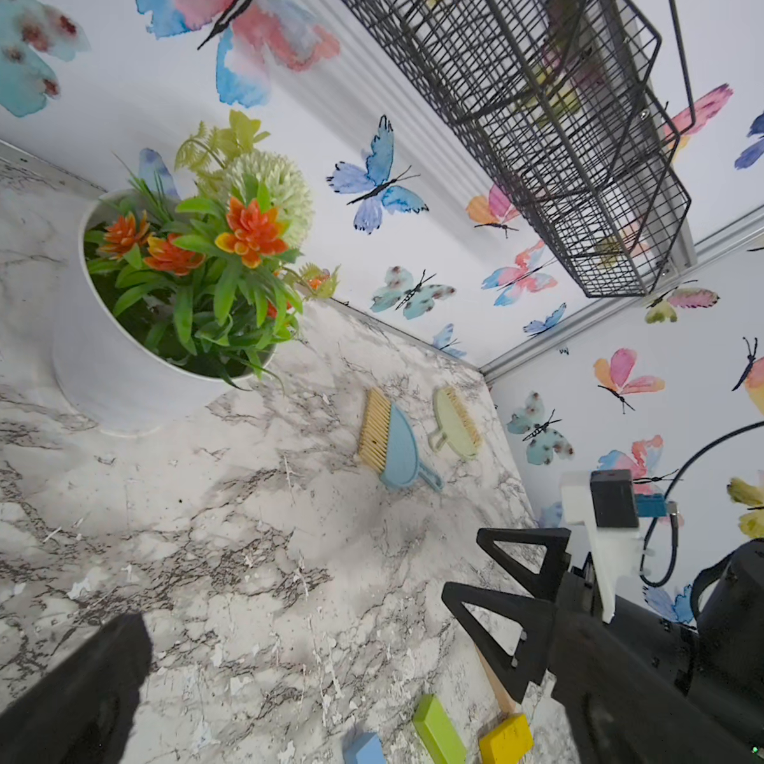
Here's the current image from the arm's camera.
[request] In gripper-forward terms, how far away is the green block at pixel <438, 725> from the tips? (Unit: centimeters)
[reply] Approximately 16.3 centimeters.
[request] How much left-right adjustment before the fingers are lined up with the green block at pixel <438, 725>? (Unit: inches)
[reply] 3.3 inches to the right or so.
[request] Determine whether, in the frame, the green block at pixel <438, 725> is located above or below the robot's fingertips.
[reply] The green block at pixel <438, 725> appears below the robot's fingertips in the frame.
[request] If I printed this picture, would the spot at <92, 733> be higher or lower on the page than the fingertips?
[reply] The spot at <92, 733> is lower in the picture.
